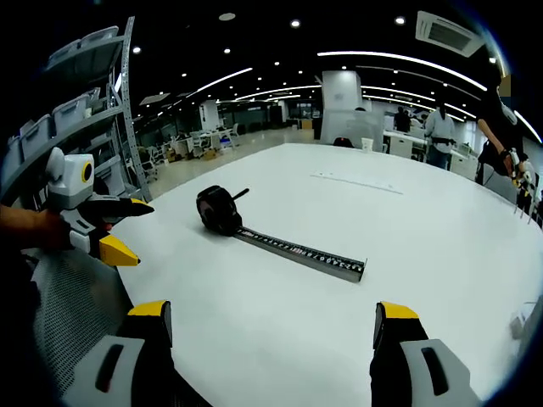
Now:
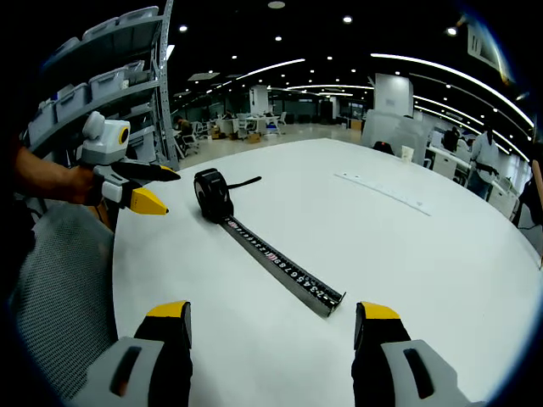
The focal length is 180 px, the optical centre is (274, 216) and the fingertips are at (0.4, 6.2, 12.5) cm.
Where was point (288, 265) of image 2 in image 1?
[314, 253]
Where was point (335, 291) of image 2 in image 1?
[358, 260]
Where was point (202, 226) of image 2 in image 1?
[214, 242]
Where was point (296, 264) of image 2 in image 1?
[319, 251]
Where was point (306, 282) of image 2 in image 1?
[334, 261]
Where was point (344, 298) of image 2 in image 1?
[366, 264]
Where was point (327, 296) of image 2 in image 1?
[354, 265]
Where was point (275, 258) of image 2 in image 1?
[300, 251]
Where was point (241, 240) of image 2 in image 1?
[262, 245]
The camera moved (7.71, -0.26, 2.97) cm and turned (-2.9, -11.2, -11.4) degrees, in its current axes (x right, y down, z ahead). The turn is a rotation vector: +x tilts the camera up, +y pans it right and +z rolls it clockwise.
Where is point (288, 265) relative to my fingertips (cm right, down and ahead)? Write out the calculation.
Same point in image 1: (314, 253)
Lens distortion: small
Without the rotation = (314, 253) rotated by (2.9, 11.2, 11.4) degrees = (344, 257)
Shift in x = 344 − 288 = 56 px
Pixels from centre = 344 − 274 = 70 px
Depth = (focal length × move right − pixels from centre × move ahead) / shift = (180 × 7.71 − 70 × 2.97) / 56 = (1387.8 − 207.9) / 56 = 1179.9 / 56 = 21.1 cm
Right of the camera ≈ 1.7 cm
Down from the camera ≈ 5.9 cm
From the fingertips = (right, down, depth) − fingertips = (1.7, 5.9, 21.1) − (0.4, 6.2, 12.5) = (1.3, -0.3, 8.6) cm
Is that point where the fingertips would close? no
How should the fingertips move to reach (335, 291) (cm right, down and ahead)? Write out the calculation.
Same point in image 1: (358, 260)
Lens distortion: too large to triangulate
Estimated depth ≈ 16.7 cm
Right of the camera ≈ 6.3 cm
Down from the camera ≈ 7.7 cm
From the fingertips = (right, down, depth) − fingertips = (6.3, 7.7, 16.7) − (0.4, 6.2, 12.5) = (5.9, 1.5, 4.2) cm
Is that point where the fingertips would close? no
